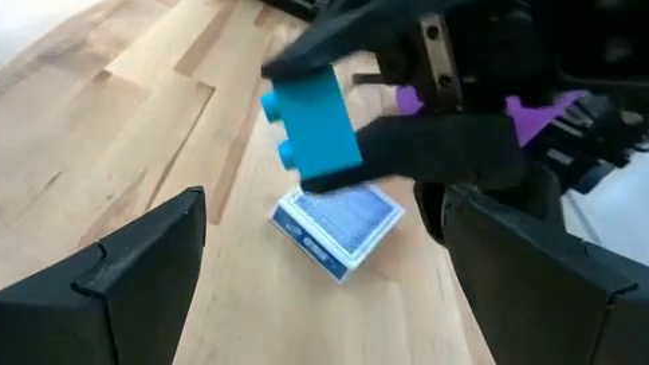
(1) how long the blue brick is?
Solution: Estimated 28 millimetres.
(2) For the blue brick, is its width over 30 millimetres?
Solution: no
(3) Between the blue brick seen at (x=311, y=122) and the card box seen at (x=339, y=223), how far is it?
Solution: Estimated: 187 millimetres.
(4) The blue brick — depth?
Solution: Close to 125 millimetres.
